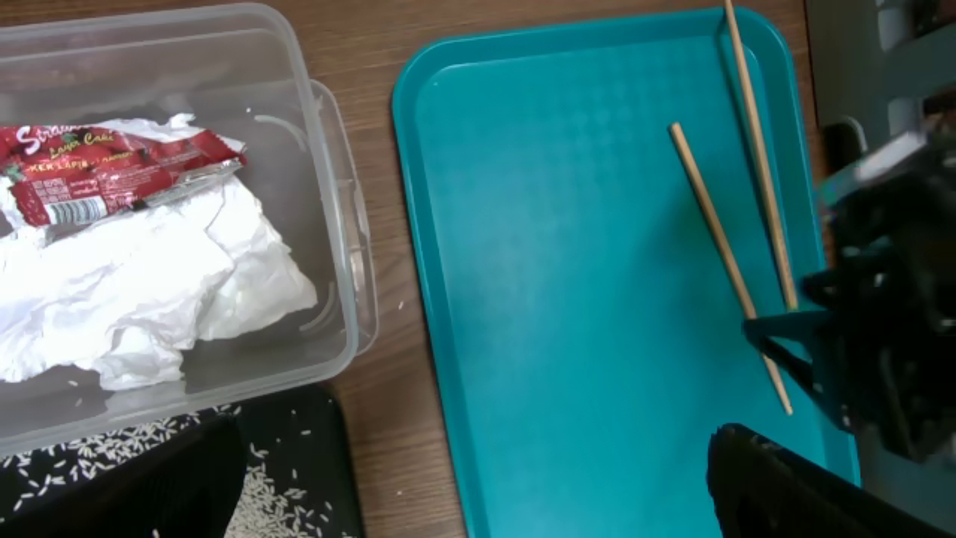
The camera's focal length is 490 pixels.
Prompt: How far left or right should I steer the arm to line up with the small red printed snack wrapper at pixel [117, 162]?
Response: Maybe 21.3 centimetres to the left.

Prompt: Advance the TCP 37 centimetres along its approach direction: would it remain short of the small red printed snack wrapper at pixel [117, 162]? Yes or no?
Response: No.

